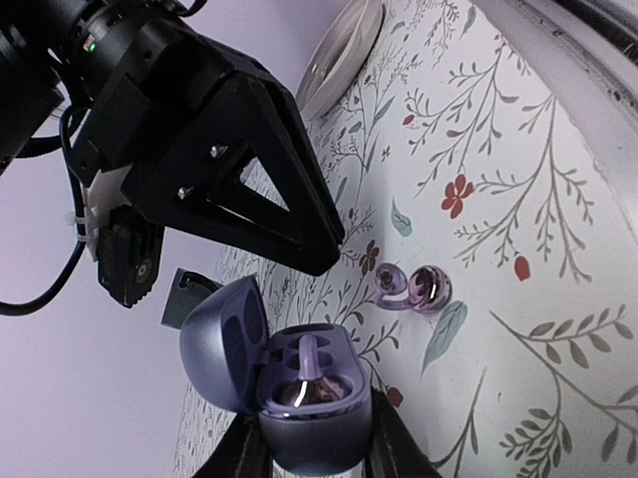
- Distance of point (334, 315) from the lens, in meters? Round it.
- 0.19 m
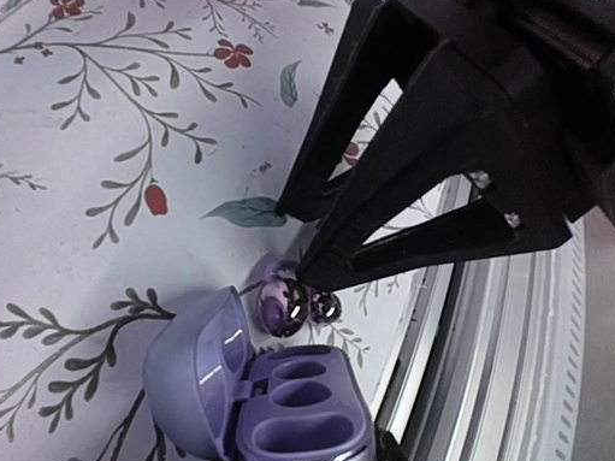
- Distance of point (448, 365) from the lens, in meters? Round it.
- 0.18 m
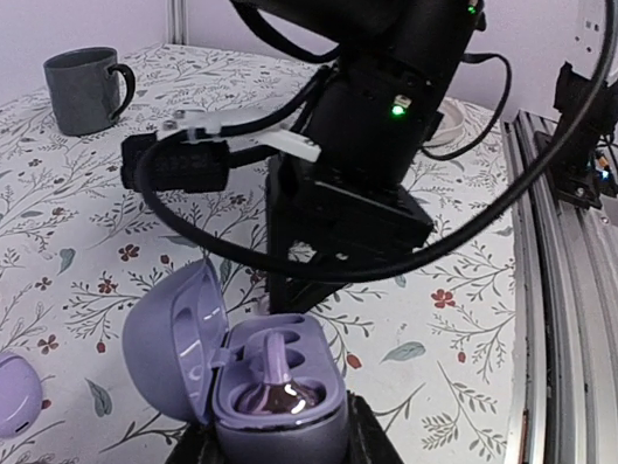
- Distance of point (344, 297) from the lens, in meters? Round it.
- 0.26 m
